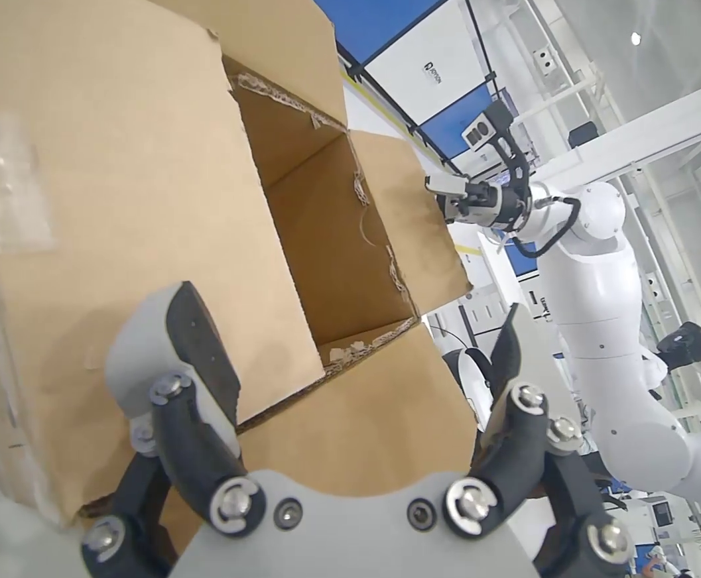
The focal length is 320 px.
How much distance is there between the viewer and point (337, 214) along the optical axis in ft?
1.284

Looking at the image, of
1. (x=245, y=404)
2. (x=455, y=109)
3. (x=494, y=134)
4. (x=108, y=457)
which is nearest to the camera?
(x=108, y=457)

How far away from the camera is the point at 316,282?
418 mm

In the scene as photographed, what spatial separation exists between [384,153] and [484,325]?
287.4 centimetres

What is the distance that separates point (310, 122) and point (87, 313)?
27.1 cm

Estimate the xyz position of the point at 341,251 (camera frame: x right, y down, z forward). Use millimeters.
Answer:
(-11, -46, 393)

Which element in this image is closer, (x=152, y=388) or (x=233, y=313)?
(x=152, y=388)

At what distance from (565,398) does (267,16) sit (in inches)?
12.99

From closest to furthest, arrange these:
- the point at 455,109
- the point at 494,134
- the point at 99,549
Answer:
the point at 99,549
the point at 494,134
the point at 455,109

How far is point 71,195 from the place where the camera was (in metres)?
0.120

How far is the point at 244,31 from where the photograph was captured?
9.16 inches

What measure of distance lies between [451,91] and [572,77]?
2.819m

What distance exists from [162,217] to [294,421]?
0.389 ft

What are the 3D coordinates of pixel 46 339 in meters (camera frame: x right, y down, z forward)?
(-0.101, 0.017, 0.100)

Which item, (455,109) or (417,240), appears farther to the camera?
(455,109)

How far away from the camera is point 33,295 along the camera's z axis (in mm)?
101

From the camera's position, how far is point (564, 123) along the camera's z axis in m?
4.956

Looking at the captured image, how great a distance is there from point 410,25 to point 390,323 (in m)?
3.342

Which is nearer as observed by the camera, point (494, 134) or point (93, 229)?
point (93, 229)

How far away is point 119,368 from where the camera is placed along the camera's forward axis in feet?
0.272

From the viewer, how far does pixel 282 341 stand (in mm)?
185

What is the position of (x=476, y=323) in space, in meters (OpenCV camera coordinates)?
(1.210, 0.334, 3.018)

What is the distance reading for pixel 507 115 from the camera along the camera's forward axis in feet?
1.212
